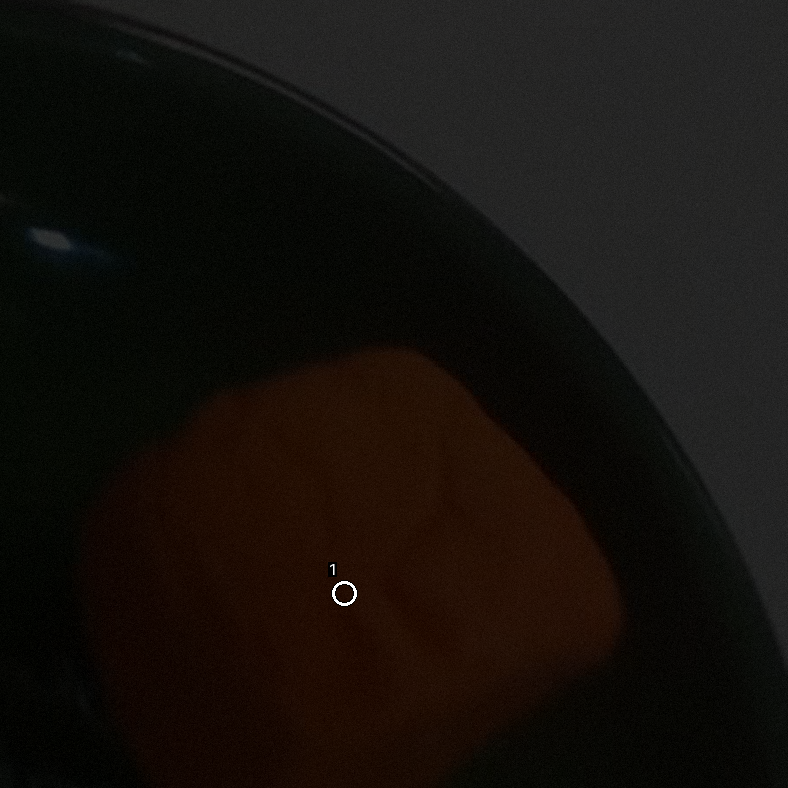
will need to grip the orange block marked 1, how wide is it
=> Roughly 6.4 centimeters
